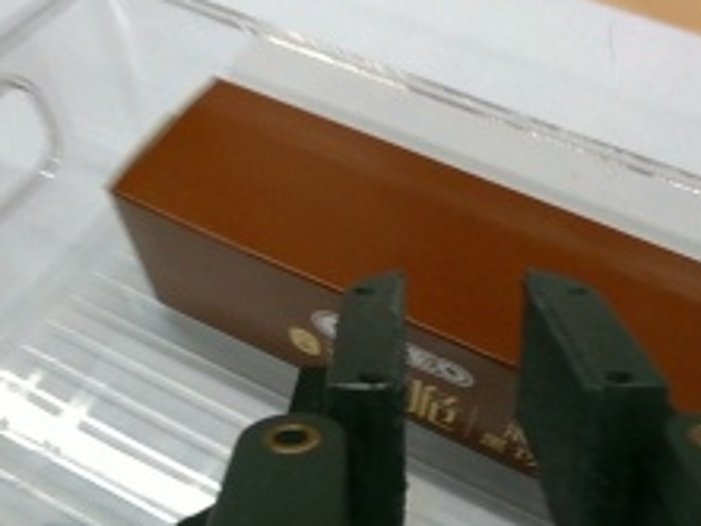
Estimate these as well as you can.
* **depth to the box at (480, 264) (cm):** 15.8
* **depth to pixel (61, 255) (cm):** 23.2
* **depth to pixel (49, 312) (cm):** 21.9
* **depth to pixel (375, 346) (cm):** 8.4
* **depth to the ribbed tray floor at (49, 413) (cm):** 19.9
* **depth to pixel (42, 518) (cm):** 18.2
